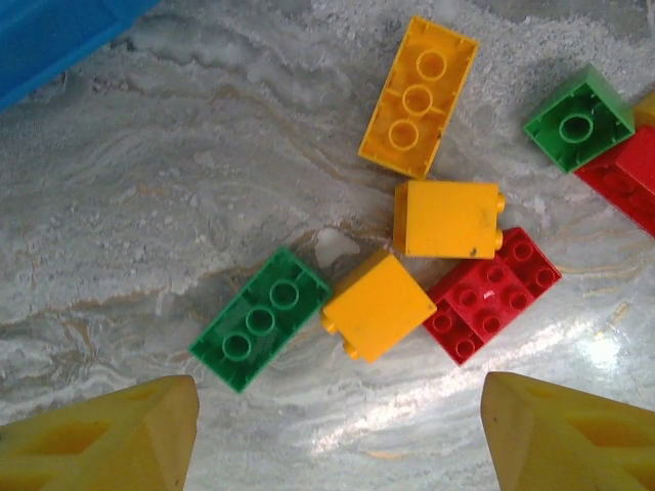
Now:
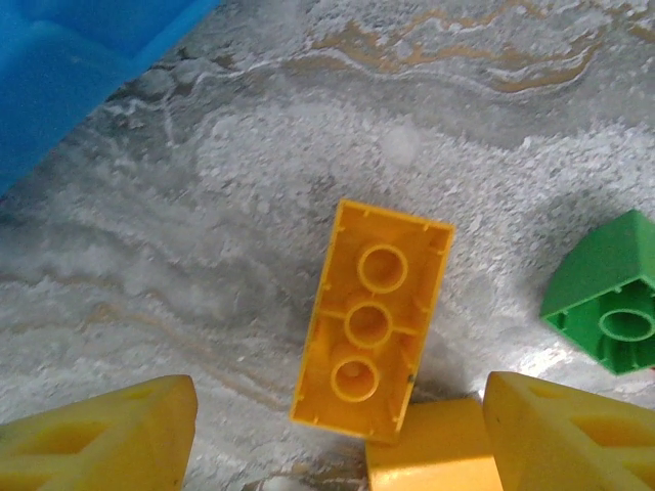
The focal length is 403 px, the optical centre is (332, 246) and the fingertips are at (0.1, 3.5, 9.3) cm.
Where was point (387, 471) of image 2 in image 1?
[418, 184]
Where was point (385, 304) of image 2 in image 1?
[430, 88]
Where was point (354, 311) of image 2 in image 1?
[410, 90]
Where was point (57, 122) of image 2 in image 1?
out of view
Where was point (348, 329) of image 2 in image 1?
[404, 102]
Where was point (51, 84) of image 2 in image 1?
out of view
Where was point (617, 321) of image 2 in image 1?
[570, 128]
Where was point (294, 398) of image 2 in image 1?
[364, 139]
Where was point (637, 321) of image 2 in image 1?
[582, 126]
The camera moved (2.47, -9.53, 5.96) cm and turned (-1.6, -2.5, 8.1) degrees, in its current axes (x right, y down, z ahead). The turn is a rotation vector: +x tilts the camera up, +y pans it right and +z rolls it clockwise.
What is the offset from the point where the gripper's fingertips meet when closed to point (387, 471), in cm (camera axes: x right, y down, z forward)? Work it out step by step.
Same point in image 1: (418, 184)
Lens distortion: small
With the camera's turn undone = (418, 184) rotated by (1.6, 2.5, -8.1) degrees = (426, 159)
Parallax in y = 159 - 471 = -312 px
Pixels from centre = 159 - 246 = -87 px
Depth = (focal length * move down - pixels from centre * move ahead) / parallax = (403 * (-9.53) - (-87) * 5.96) / (-312) = (-3840.59 - (-518.52)) / (-312) = -3322.07 / (-312) = 10.6 cm
Right of the camera = (x - centre x) * depth / focal length = (387 - 332) * 10.6 / 403 = 1.4 cm
Down from the camera = (y - centre y) * depth / focal length = (471 - 246) * 10.6 / 403 = 5.9 cm
Offset = (right, down, depth) - fingertips = (1.4, 5.9, 10.6) - (0.1, 3.5, 9.3) = (1.3, 2.4, 1.3) cm
Between the fingers? no
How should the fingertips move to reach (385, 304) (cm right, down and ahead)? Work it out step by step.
Same point in image 1: (430, 88)
Lens distortion: small
With the camera's turn undone = (430, 88) rotated by (1.6, 2.5, -8.1) degrees = (425, 59)
Parallax in y = 59 - 304 = -245 px
Pixels from centre = 59 - 246 = -187 px
Depth = (focal length * move down - pixels from centre * move ahead) / parallax = (403 * (-9.53) - (-187) * 5.96) / (-245) = (-3840.59 - (-1114.52)) / (-245) = -2726.07 / (-245) = 11.1 cm
Right of the camera = (x - centre x) * depth / focal length = (385 - 332) * 11.1 / 403 = 1.5 cm
Down from the camera = (y - centre y) * depth / focal length = (304 - 246) * 11.1 / 403 = 1.6 cm
Offset = (right, down, depth) - fingertips = (1.5, 1.6, 11.1) - (0.1, 3.5, 9.3) = (1.4, -1.9, 1.8) cm
Between the fingers? no
